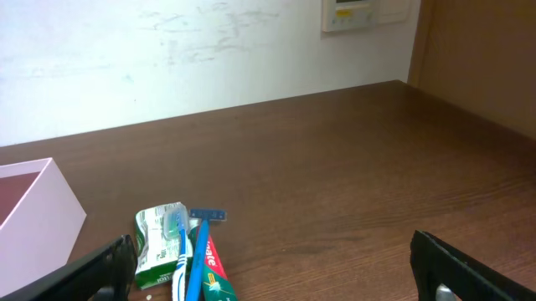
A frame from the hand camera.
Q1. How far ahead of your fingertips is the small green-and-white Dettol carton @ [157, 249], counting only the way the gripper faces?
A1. 12.9 cm

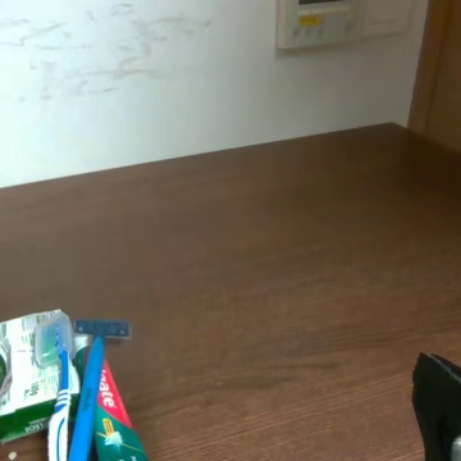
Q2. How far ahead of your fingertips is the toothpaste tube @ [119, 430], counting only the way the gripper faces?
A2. 10.4 cm

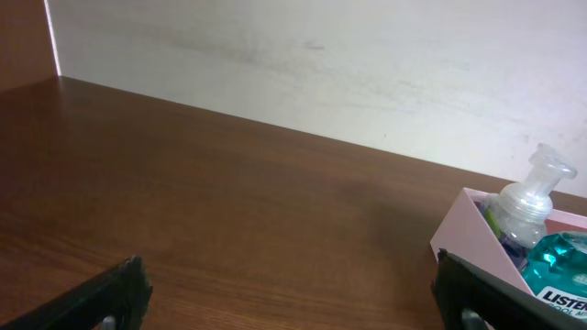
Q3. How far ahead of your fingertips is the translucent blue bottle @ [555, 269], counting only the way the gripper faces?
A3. 9.8 cm

